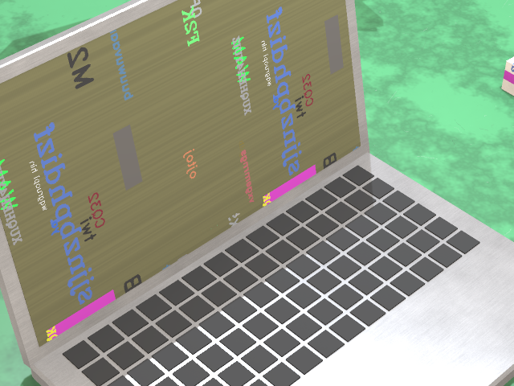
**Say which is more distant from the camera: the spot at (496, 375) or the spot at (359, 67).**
the spot at (359, 67)

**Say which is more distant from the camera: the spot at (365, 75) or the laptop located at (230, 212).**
the spot at (365, 75)

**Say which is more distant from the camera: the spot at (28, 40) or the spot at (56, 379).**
the spot at (28, 40)

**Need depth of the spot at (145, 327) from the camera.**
723 mm

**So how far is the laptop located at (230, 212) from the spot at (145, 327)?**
102 mm

